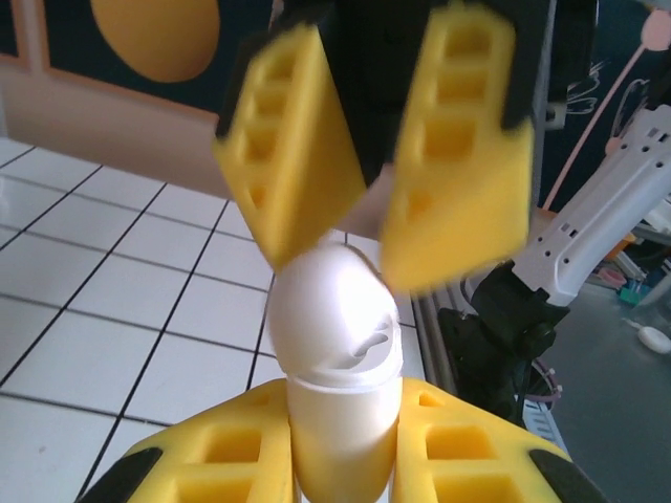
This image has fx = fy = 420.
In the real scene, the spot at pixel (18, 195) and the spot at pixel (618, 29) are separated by 85 cm, point to point.
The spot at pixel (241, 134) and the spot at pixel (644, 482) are 58 cm apart.
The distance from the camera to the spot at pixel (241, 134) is 11 cm.
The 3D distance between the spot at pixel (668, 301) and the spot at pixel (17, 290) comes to 100 cm.
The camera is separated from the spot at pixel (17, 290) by 42 cm.
